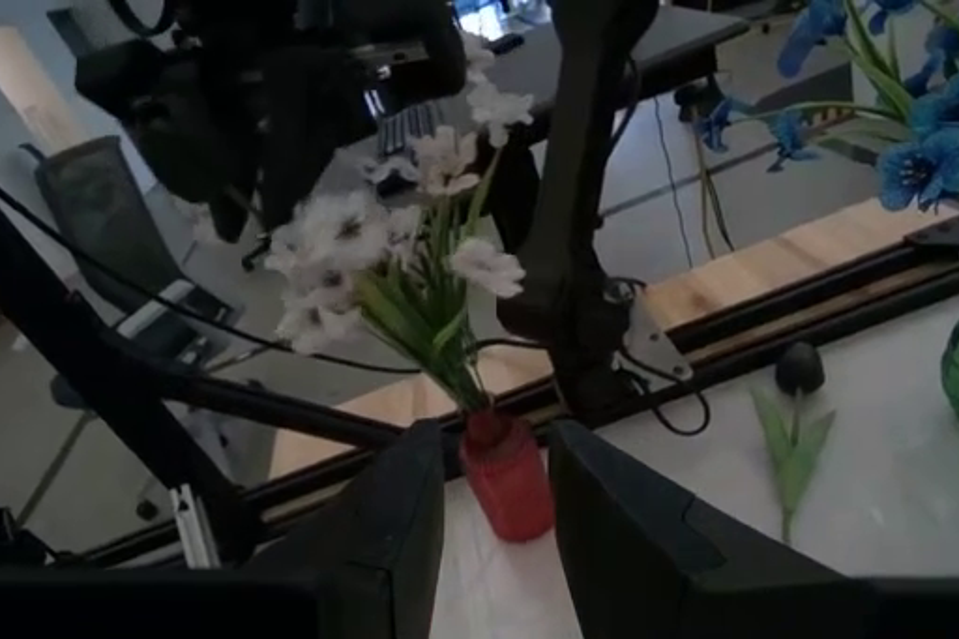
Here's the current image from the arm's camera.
Claim one: the red vase sits left of the leaf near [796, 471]. Claim two: the red vase sits right of the leaf. Which claim is true, the second claim or the first claim?
1: the second claim 2: the first claim

2: the first claim

If the camera were focused on the flower near [929, 167], would switching to the red vase mean focusing nearer?
1: no 2: yes

1: no

Suppose the leaf got nudged directly away from the red vase. Would it move to the right or left in the image?
1: left 2: right

2: right

To fix the centring error on the flower near [929, 167], should the camera be rotated right or left?
1: left 2: right

2: right

